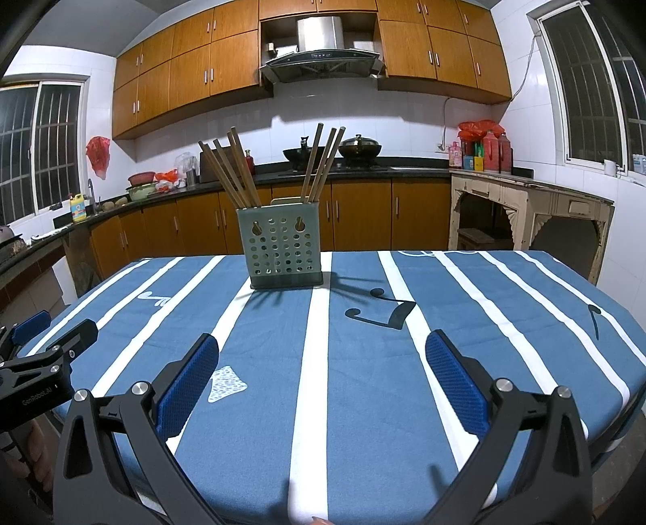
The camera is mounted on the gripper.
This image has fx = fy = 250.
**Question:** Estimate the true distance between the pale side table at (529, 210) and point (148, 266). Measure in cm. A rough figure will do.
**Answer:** 127 cm.

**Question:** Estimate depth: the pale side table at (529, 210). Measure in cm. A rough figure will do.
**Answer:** 68 cm.

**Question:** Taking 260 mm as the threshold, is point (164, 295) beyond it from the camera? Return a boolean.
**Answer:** True

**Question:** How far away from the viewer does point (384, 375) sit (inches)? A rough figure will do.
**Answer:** 9 in.

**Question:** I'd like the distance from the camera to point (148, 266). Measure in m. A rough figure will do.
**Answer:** 0.56 m.

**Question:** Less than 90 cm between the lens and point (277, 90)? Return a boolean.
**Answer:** False

